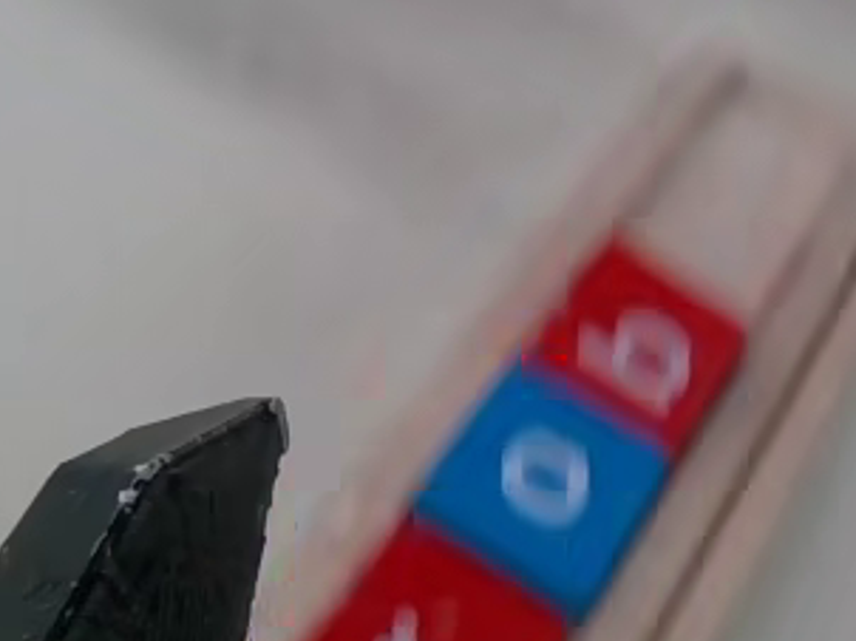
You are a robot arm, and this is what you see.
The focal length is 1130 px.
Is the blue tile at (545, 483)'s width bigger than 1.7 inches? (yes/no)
no
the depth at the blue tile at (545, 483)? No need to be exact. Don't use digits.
seven inches
